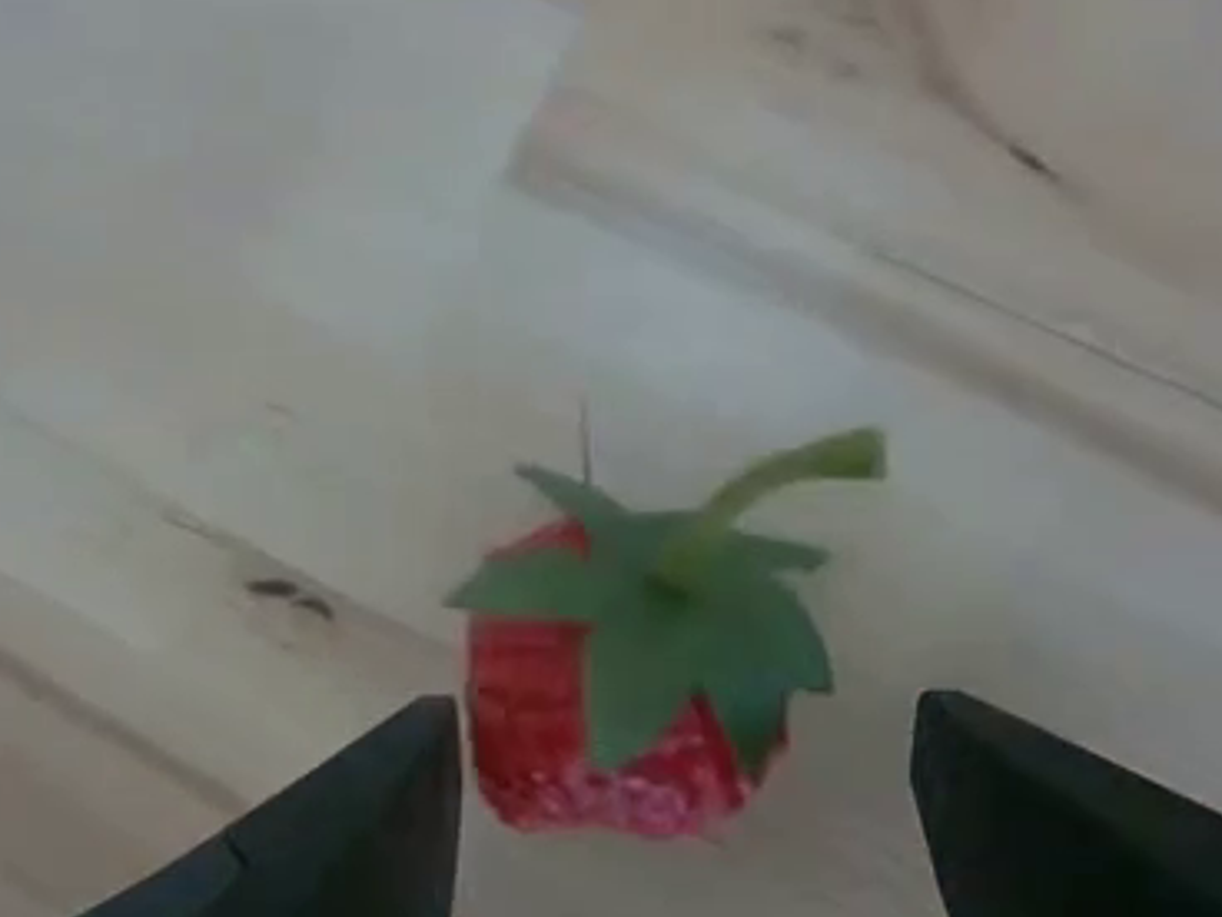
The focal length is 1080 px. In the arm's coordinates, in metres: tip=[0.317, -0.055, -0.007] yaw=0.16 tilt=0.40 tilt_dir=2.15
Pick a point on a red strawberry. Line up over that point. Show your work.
Red strawberry: pixel (635, 659)
Spot straight below the gripper: (697, 733)
Error right in the picture ≈ -0.004 m
Error up in the picture ≈ 0.010 m
Picture right, in the arm's axes = (cos(yaw), sin(yaw)) = (cos(0.16), sin(0.16)) = (0.987, 0.159)
Picture up, in the arm's axes = (-sin(yaw), cos(yaw)) = (-0.159, 0.987)
Move = error right × picture right + error up × picture up = -0.004 × (0.987, 0.159) + 0.010 × (-0.159, 0.987) = (-0.006, 0.009) m
New position = tip + move = (0.317, -0.055) + (-0.006, 0.009) = (0.311, -0.046) m
Length of the move = √((-0.006)² + 0.009²) = 0.011 m
Lined up to begin with (within 0.02 m)? 0.011 < 0.02, so yes
